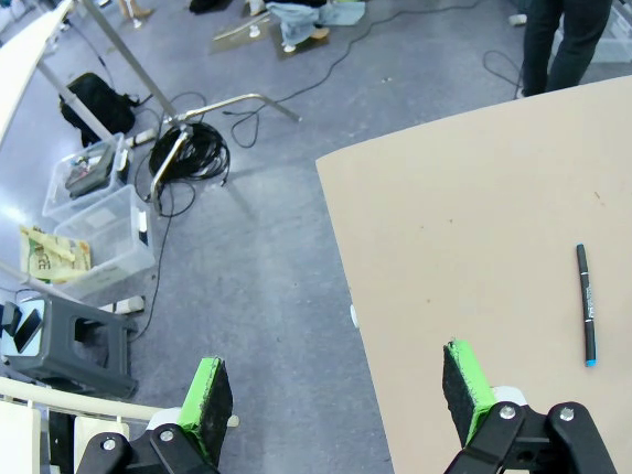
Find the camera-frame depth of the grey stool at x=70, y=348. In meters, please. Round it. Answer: 1.1 m.
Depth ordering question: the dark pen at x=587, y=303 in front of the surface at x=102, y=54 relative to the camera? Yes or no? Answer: Yes.
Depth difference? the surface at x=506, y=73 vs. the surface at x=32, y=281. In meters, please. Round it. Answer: 0.4 m.
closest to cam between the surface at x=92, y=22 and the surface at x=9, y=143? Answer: The surface at x=9, y=143.
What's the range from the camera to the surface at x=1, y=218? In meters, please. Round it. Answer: 2.2 m.
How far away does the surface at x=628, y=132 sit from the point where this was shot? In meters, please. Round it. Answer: 0.4 m.
